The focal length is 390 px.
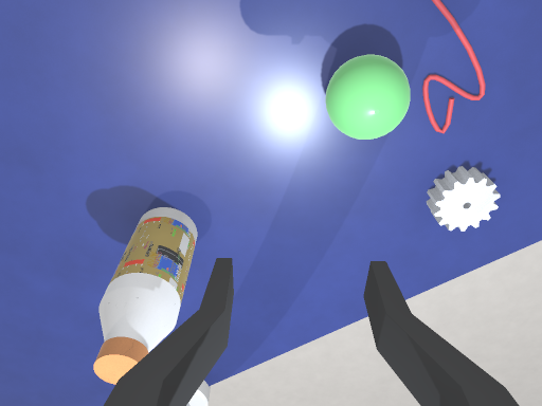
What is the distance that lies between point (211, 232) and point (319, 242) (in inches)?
4.01

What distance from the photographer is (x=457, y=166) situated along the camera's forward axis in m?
0.33

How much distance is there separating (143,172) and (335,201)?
16.7 centimetres

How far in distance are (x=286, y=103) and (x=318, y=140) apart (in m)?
0.04

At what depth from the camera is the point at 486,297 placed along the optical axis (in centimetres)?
145.6

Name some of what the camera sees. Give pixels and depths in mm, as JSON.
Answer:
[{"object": "bottle", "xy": [145, 291], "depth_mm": 265}, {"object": "ball", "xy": [367, 96], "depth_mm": 246}, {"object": "gear", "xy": [463, 199], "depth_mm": 327}]

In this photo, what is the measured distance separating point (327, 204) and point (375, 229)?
0.179ft

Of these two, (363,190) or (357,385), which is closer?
(363,190)

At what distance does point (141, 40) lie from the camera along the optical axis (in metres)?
0.28

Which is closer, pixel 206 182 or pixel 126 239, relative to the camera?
pixel 206 182

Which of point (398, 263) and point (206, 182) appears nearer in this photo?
point (206, 182)

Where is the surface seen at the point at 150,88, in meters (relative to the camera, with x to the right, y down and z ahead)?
(-0.090, -0.086, 0.295)

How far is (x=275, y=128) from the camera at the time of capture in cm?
31.3

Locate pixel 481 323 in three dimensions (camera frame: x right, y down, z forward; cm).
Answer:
(81.3, 46.5, 152.7)

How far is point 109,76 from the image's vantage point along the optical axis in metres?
0.29

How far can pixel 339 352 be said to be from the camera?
5.275 ft

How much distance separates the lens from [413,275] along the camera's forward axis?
39.7 cm

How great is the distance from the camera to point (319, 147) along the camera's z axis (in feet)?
1.06
